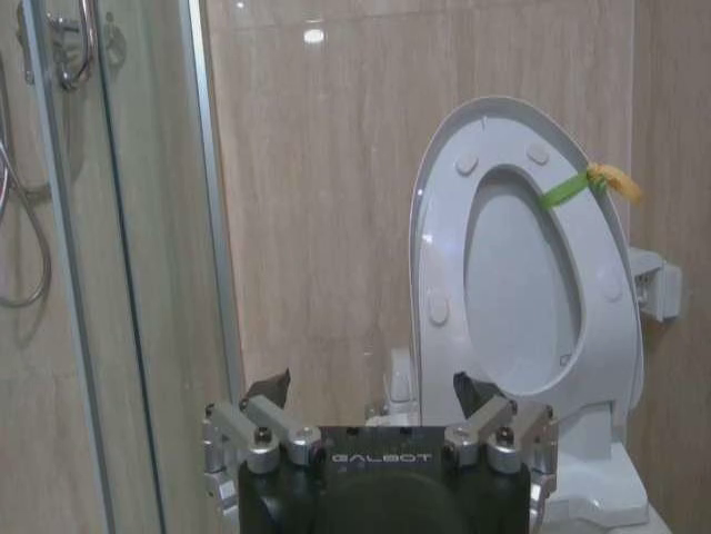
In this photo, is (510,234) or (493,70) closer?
(510,234)

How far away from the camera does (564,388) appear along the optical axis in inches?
23.73

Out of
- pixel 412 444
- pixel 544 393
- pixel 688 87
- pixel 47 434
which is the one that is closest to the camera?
pixel 412 444

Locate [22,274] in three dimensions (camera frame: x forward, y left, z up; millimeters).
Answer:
(884, 825, -3)

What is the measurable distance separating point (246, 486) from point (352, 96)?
0.836 metres

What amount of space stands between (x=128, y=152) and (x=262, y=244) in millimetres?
348

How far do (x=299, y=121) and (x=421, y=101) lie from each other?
30.5 cm

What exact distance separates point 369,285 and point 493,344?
0.357 meters

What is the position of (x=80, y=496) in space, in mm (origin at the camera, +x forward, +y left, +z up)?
(934, 722, -437)

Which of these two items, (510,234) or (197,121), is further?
(197,121)

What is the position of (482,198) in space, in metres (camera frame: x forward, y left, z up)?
(0.660, -0.229, 0.102)

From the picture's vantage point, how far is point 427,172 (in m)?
0.643

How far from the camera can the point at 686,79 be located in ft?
2.588

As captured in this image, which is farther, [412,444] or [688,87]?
[688,87]

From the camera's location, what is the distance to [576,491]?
2.012 ft

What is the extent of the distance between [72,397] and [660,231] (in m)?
1.498

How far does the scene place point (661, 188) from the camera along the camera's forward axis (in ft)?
2.838

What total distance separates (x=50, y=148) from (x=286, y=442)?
64.2cm

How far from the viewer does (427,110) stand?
89.9cm

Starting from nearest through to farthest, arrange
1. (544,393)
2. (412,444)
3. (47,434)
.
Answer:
(412,444), (544,393), (47,434)

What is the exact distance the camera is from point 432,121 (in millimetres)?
903

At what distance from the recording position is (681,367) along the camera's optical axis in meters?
0.849

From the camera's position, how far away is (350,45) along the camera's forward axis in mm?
868
